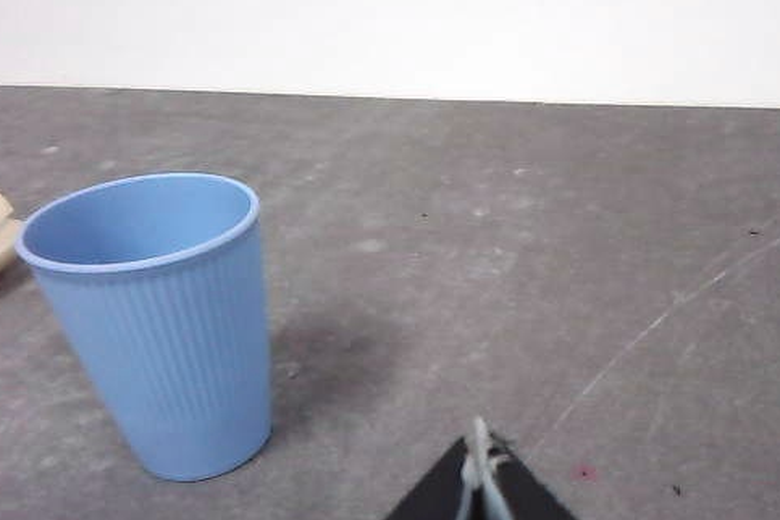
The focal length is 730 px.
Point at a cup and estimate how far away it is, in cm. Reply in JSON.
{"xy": [152, 318], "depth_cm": 25.0}
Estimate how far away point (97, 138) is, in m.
0.669
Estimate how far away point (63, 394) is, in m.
0.354
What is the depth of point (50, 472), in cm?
31.0
